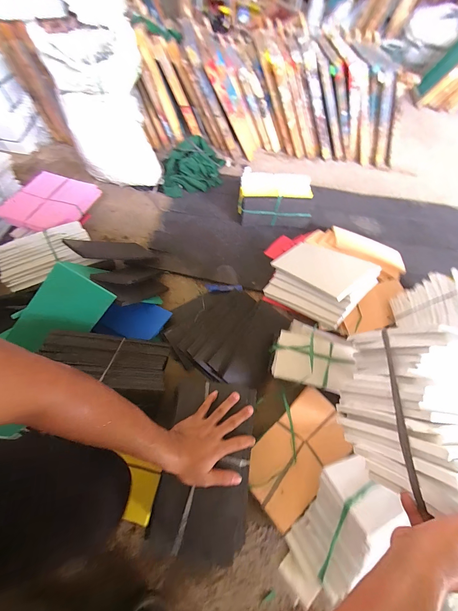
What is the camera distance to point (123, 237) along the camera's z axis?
40.46 inches

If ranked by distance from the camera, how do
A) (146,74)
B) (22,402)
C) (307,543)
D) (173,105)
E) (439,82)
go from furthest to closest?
(439,82) → (173,105) → (146,74) → (307,543) → (22,402)

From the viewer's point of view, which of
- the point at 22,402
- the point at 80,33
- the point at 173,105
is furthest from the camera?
the point at 173,105

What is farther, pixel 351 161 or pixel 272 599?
pixel 351 161

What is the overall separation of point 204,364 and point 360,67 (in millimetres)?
1350

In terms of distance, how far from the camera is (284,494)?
1.879 feet

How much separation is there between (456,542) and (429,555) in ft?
0.107

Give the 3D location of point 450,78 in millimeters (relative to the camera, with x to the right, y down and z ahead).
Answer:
(1330, -1363, 1587)

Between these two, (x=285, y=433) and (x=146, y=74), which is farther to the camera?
(x=146, y=74)

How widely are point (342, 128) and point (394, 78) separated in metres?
0.255

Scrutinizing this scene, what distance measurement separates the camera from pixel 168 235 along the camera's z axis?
1.082 meters

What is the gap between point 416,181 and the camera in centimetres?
140.6

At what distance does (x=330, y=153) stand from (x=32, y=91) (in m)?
1.458

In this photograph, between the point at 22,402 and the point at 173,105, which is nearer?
the point at 22,402

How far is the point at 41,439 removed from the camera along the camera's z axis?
1.502 ft

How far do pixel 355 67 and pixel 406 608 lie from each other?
155.5 centimetres

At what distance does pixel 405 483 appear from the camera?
36.1cm

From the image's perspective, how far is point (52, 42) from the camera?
86.2 cm

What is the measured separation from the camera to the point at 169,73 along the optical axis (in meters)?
1.121

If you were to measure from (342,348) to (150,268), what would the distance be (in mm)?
696

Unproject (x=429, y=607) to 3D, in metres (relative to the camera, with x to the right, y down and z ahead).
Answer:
(0.185, 0.280, 0.244)

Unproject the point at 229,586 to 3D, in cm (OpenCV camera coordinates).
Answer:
(-0.1, 62.2, 56.8)

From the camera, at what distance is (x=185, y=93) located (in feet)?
3.967
